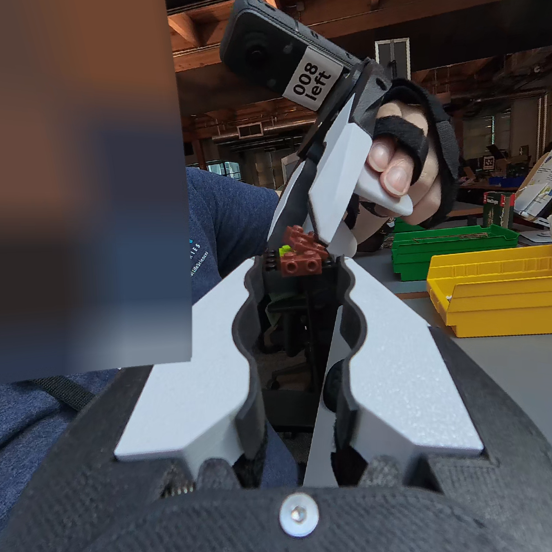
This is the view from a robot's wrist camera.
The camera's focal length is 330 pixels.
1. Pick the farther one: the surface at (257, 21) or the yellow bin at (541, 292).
yellow bin at (541, 292)
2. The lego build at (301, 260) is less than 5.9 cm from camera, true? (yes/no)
no
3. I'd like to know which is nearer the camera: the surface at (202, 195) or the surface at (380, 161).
surface at (380, 161)
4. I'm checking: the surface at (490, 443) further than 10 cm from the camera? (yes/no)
no
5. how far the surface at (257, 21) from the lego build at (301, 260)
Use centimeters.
16.9
